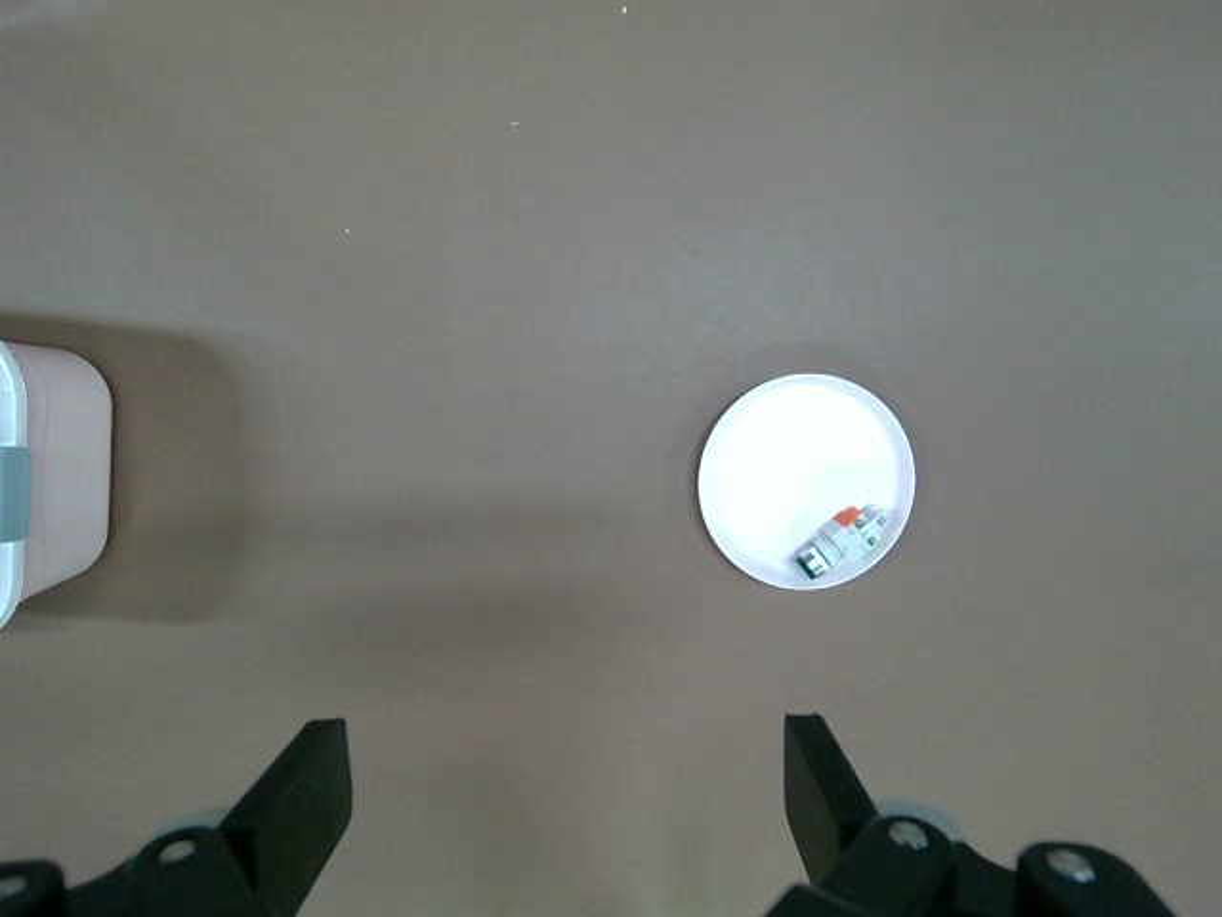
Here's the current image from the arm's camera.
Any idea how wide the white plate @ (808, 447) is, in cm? I'd estimate 18.3 centimetres.
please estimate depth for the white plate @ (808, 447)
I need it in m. Around 0.635 metres.
